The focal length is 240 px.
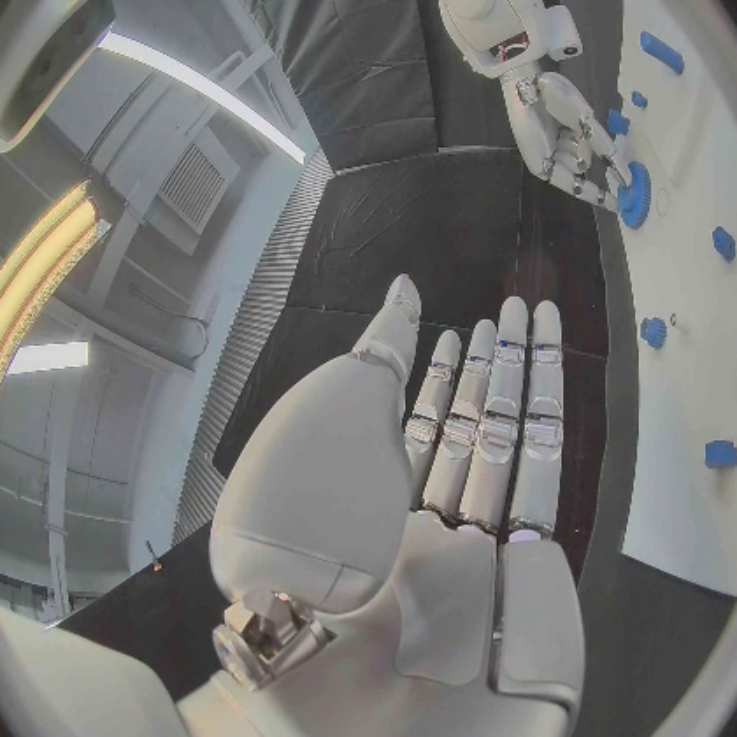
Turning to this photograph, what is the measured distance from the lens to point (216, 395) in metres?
1.179

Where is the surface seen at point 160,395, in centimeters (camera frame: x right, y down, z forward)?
(-147.7, 15.2, 131.3)

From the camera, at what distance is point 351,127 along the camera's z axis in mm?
1010

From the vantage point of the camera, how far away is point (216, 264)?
148.1 cm

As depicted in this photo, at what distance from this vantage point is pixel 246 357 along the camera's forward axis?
1.133 meters

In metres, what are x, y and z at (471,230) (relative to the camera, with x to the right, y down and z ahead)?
(0.371, -0.401, 0.765)

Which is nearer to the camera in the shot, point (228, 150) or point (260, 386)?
point (260, 386)

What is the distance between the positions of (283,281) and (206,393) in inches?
28.10

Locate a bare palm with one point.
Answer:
(455, 476)

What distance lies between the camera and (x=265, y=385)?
3.145 ft

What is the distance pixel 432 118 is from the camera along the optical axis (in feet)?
2.762

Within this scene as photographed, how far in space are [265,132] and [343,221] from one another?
793 millimetres

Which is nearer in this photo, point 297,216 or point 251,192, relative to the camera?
point 297,216

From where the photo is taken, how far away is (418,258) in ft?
2.717

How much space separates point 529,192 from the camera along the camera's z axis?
0.697 metres

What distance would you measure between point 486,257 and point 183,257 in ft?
6.470

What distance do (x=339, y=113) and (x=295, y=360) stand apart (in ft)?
3.392

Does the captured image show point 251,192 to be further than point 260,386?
Yes
